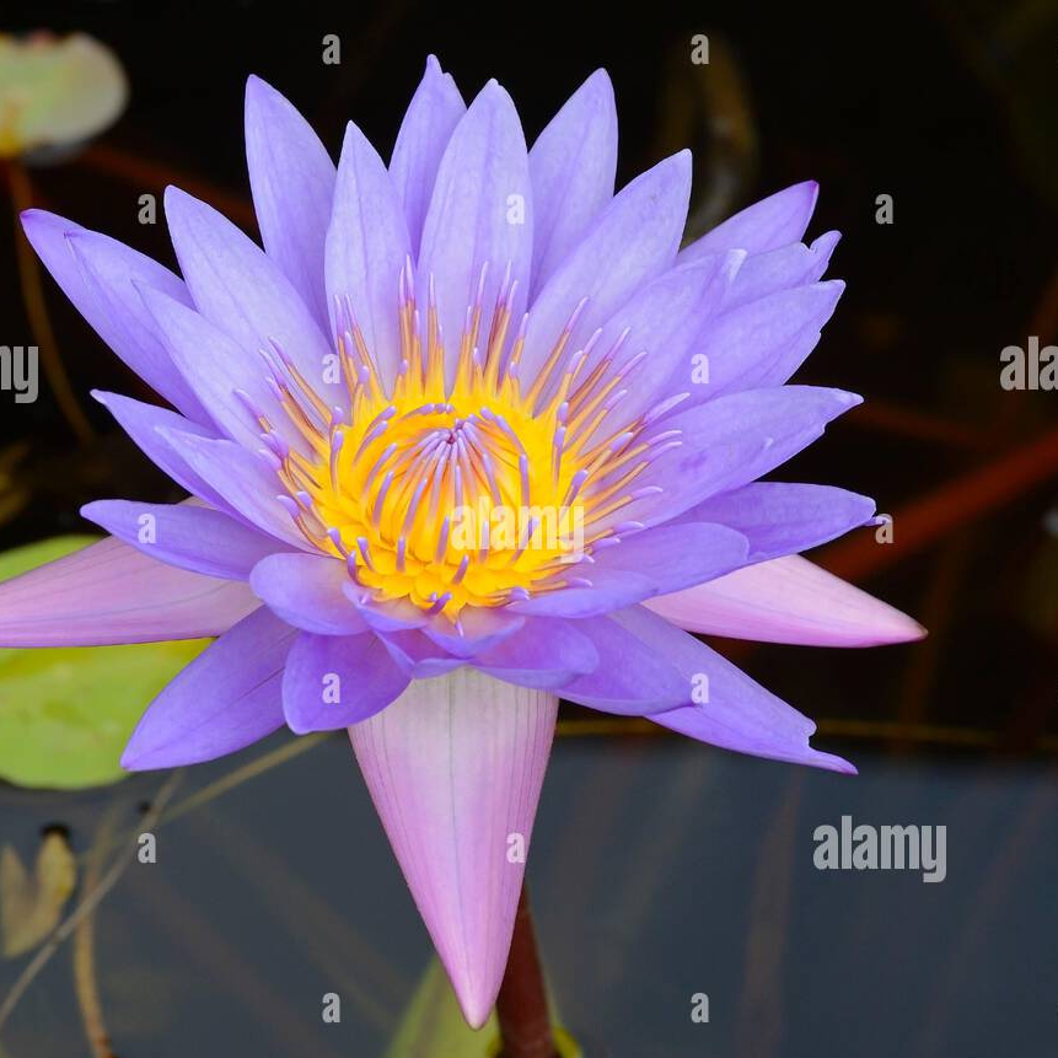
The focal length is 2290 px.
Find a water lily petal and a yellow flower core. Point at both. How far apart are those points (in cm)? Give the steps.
Water lily petal: pixel (460, 811), depth ≈ 26.5 cm
Yellow flower core: pixel (463, 466), depth ≈ 27.4 cm
Gap in the image plane ≈ 4.0 cm
Depth gap = 27.4 - 26.5 = 0.9 cm
Straight-line distance = √(gap in the image plane² + depth gap²) = √(4.0² + 0.9²) = 4.1 cm
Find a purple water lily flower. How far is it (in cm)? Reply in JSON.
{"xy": [457, 473], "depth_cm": 27.2}
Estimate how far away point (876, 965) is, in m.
0.31
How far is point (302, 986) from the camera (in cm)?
31.0
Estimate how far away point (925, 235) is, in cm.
38.4
